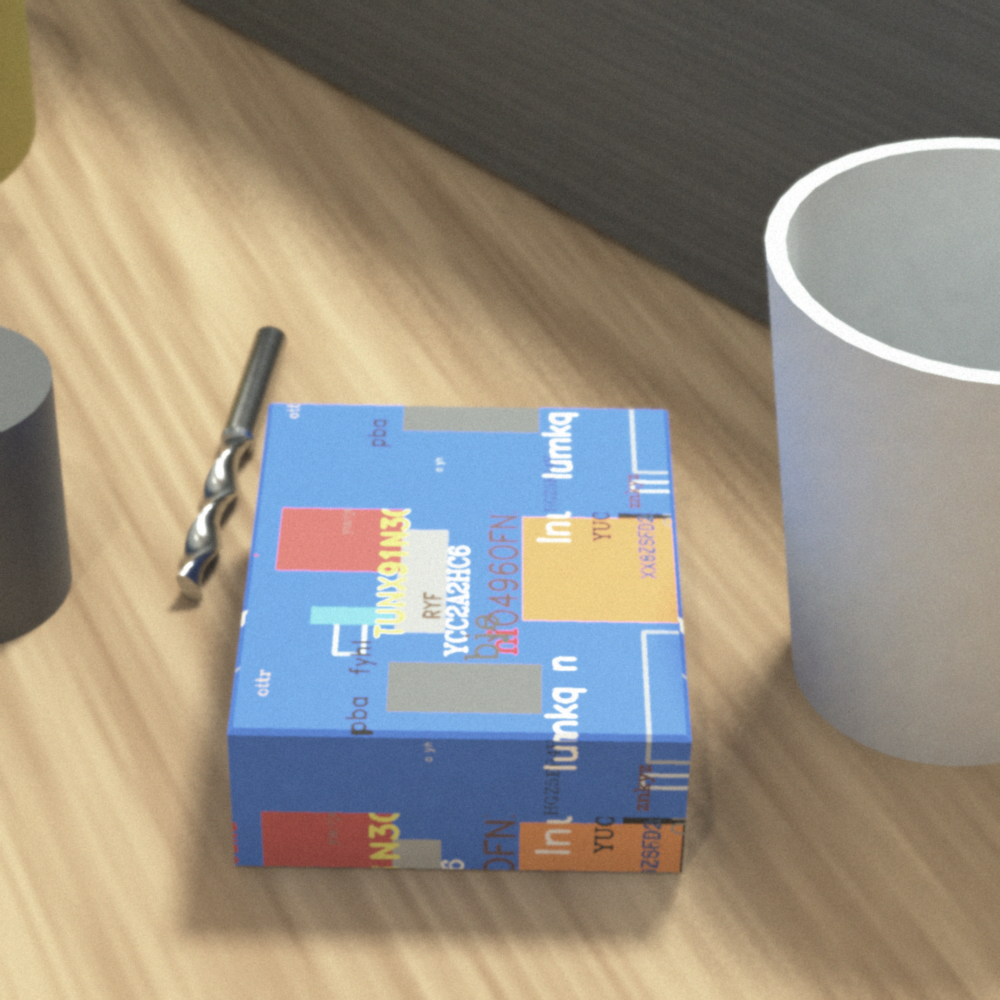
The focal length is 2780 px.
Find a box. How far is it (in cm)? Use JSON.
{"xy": [462, 643], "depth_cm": 43.1}
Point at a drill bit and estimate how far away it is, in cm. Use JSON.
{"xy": [232, 451], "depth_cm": 50.8}
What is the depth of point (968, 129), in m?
0.491
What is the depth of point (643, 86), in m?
0.551
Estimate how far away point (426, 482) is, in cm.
46.4
